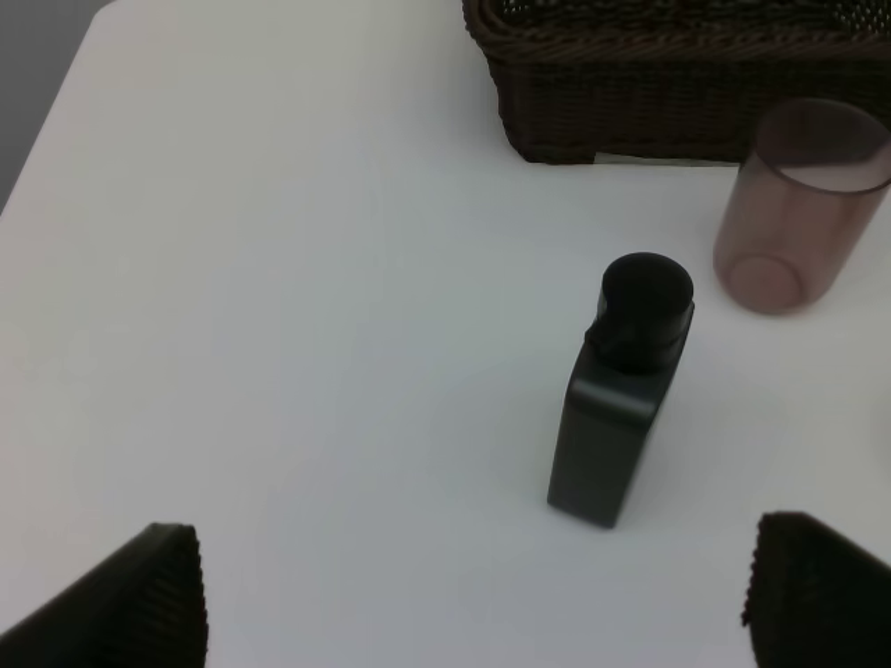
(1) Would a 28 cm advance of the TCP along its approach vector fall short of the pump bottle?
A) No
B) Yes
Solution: A)
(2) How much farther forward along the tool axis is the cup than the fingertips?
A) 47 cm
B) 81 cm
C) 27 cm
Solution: C)
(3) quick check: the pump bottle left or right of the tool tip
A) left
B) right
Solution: B)
